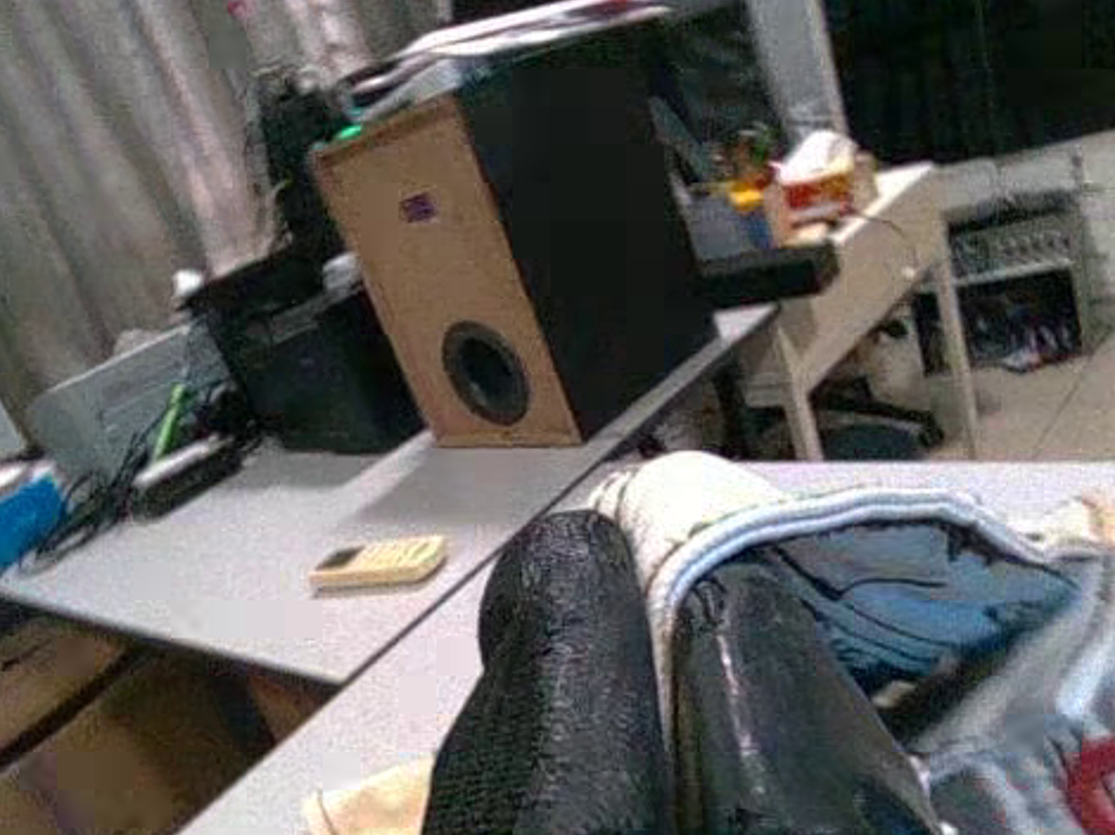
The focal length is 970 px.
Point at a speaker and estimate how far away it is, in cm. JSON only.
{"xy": [506, 273], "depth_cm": 83.7}
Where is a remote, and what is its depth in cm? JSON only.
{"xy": [380, 561], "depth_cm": 78.3}
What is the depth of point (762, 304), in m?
1.06
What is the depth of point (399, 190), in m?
0.85
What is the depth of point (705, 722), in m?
0.07
